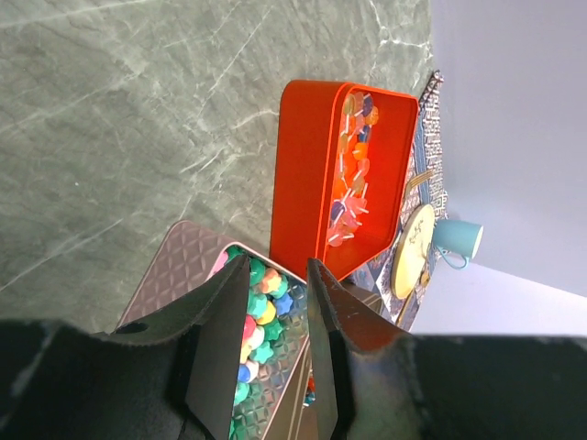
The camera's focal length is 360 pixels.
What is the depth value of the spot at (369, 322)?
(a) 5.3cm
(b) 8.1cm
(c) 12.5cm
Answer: b
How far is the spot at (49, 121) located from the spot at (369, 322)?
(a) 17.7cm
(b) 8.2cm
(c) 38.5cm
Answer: a
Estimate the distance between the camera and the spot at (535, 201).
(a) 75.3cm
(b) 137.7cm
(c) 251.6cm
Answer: a
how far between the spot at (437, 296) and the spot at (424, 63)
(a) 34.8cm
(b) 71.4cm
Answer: b
